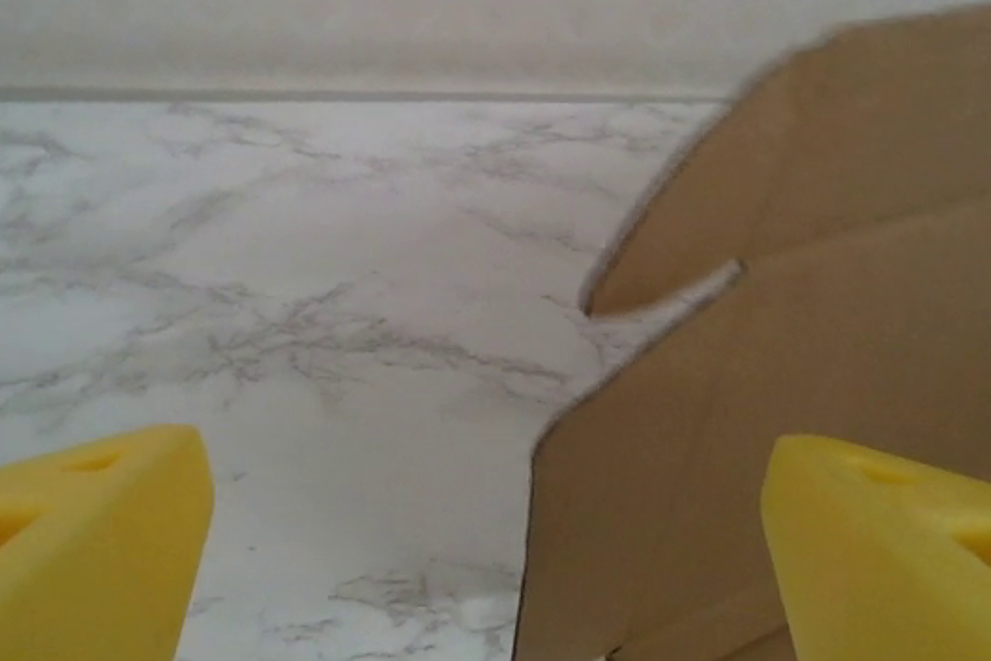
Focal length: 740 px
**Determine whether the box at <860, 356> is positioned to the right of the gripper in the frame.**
Yep.

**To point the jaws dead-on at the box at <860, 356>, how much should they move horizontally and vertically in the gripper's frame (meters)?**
It's 0.093 m right and 0.043 m down.

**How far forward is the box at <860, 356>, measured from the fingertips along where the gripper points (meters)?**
Something like 0.078 m.

